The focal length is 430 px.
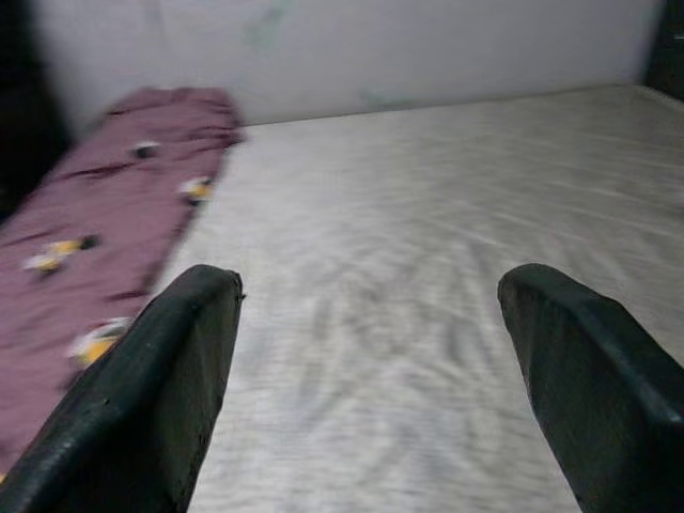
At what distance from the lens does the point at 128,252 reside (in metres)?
0.829

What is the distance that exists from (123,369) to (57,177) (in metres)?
1.279

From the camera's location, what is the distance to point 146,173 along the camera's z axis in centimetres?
109.0

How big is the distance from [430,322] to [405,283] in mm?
91

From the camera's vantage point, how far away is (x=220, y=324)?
89 mm

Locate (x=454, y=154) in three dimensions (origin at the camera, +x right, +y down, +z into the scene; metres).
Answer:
(0.270, -0.236, 1.057)

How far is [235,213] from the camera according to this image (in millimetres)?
940

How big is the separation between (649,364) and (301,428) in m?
0.493

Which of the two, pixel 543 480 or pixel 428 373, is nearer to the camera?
pixel 543 480

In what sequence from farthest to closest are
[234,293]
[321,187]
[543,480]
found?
1. [321,187]
2. [543,480]
3. [234,293]

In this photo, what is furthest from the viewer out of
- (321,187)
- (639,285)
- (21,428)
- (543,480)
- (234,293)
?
(321,187)

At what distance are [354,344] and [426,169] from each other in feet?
1.782

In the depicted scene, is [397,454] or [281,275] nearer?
[397,454]

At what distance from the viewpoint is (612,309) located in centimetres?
7.5

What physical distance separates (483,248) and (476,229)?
0.062 meters

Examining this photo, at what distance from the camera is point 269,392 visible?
0.556m

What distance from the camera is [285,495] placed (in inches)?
17.71

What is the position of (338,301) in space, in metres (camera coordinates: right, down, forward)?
(-0.007, 0.077, 0.678)

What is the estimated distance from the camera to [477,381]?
53.5 cm

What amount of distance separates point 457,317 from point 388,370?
134 mm

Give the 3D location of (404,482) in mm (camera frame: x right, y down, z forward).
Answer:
(63, 235, 447)

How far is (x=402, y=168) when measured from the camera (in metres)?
1.026

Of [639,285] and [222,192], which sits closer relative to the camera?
[639,285]
